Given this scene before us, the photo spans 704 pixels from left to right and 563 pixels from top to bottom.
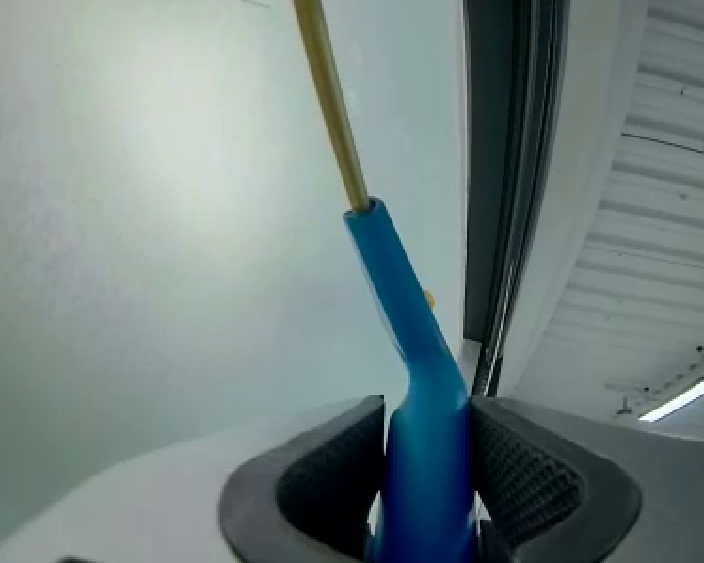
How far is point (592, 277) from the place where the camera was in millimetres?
1477

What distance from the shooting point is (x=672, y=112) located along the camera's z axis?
59.0 cm

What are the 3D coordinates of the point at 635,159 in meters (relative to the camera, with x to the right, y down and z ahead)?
(1.305, -0.587, 0.840)

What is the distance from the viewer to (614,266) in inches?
52.12

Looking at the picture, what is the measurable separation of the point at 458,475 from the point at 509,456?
0.072 feet

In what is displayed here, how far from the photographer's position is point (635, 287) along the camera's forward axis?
1.338 meters

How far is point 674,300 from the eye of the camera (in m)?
1.212

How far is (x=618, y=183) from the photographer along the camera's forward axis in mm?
972

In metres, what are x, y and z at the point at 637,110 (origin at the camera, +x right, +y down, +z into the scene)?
(1.177, -0.753, 0.694)

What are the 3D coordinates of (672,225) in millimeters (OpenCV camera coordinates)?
(1748, -299, 919)

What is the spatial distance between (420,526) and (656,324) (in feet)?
8.992

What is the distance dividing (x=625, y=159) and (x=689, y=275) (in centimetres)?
108.8

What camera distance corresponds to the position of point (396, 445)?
3.63 inches

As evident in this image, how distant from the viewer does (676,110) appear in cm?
57.3

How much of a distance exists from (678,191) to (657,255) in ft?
1.606

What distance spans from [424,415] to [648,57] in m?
1.501

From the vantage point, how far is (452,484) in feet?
0.259

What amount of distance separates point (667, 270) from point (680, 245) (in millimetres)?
228
